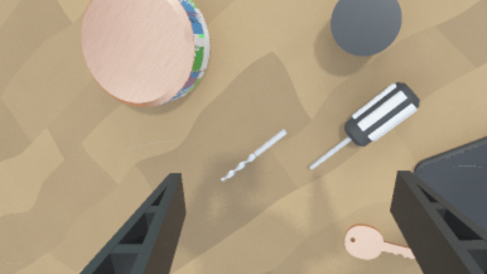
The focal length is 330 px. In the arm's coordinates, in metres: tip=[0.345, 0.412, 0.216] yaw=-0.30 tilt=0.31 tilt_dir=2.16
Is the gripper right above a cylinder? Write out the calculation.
Cylinder: at (366, 20)
Spot straight below the gripper: (316, 115)
Offset right in the image ≈ 0.027 m
Offset up in the image ≈ 0.061 m
Image right, in the arm's axes = (cos(yaw), sin(yaw)) = (cos(-0.30), sin(-0.30)) = (0.955, -0.296)
Image up, in the arm's axes = (-sin(yaw), cos(yaw)) = (0.296, 0.955)
Move = offset right × image right + offset up × image up = 0.027 × (0.955, -0.296) + 0.061 × (0.296, 0.955) = (0.044, 0.050) m
Goal = tip + move = (0.345, 0.412) + (0.044, 0.050) = (0.389, 0.462) m
Distance to move = √(0.044² + 0.050²) = 0.067 m
Lined up (within 0.02 m)? 0.067 ≥ 0.02, so no
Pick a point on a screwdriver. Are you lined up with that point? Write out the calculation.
Screwdriver: at (377, 118)
Spot straight below the gripper: (316, 115)
Offset right in the image ≈ 0.039 m
Offset up in the image ≈ 0.004 m
Image right, in the arm's axes = (cos(yaw), sin(yaw)) = (cos(-0.30), sin(-0.30)) = (0.955, -0.296)
Image up, in the arm's axes = (-sin(yaw), cos(yaw)) = (0.296, 0.955)
Move = offset right × image right + offset up × image up = 0.039 × (0.955, -0.296) + 0.004 × (0.296, 0.955) = (0.038, -0.008) m
Goal = tip + move = (0.345, 0.412) + (0.038, -0.008) = (0.383, 0.404) m
Distance to move = √(0.038² + (-0.008)²) = 0.039 m
Lined up (within 0.02 m)? 0.039 ≥ 0.02, so no
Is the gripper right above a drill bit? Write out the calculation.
Drill bit: at (256, 153)
Spot straight below the gripper: (316, 115)
Offset right in the image ≈ -0.042 m
Offset up in the image ≈ -0.030 m
Image right, in the arm's axes = (cos(yaw), sin(yaw)) = (cos(-0.30), sin(-0.30)) = (0.955, -0.296)
Image up, in the arm's axes = (-sin(yaw), cos(yaw)) = (0.296, 0.955)
Move = offset right × image right + offset up × image up = -0.042 × (0.955, -0.296) + (-0.030) × (0.296, 0.955) = (-0.049, -0.016) m
Goal = tip + move = (0.345, 0.412) + (-0.049, -0.016) = (0.296, 0.396) m
Distance to move = √((-0.049)² + (-0.016)²) = 0.052 m
Lined up (within 0.02 m)? 0.052 ≥ 0.02, so no
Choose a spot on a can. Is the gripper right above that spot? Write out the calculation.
Can: at (144, 42)
Spot straight below the gripper: (316, 115)
Offset right in the image ≈ -0.109 m
Offset up in the image ≈ 0.050 m
Image right, in the arm's axes = (cos(yaw), sin(yaw)) = (cos(-0.30), sin(-0.30)) = (0.955, -0.296)
Image up, in the arm's axes = (-sin(yaw), cos(yaw)) = (0.296, 0.955)
Move = offset right × image right + offset up × image up = -0.109 × (0.955, -0.296) + 0.050 × (0.296, 0.955) = (-0.089, 0.080) m
Goal = tip + move = (0.345, 0.412) + (-0.089, 0.080) = (0.256, 0.492) m
Distance to move = √((-0.089)² + 0.080²) = 0.120 m
Lined up (within 0.02 m)? 0.120 ≥ 0.02, so no
